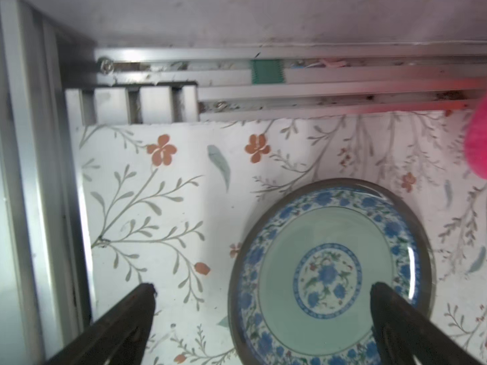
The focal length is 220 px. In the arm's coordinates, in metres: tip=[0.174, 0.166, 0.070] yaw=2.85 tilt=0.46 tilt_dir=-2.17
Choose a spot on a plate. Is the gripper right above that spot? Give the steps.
Plate: pixel (340, 238)
Spot straight below the gripper: (261, 245)
Error right in the image ~ 0.059 m
Error up in the image ~ -0.001 m
Image right, in the arm's axes = (cos(yaw), sin(yaw)) = (cos(2.85), sin(2.85)) = (-0.958, 0.287)
Image up, in the arm's axes = (-sin(yaw), cos(yaw)) = (-0.287, -0.958)
Move = error right * image right + error up * image up = 0.059 * (-0.958, 0.287) + (-0.001) * (-0.287, -0.958) = (-0.056, 0.018) m
Goal = tip + move = (0.174, 0.166) + (-0.056, 0.018) = (0.118, 0.184) m
Distance to move = sqrt((-0.056)**2 + 0.018**2) = 0.059 m
Lined up (within 0.02 m)? 0.059 >= 0.02, so no
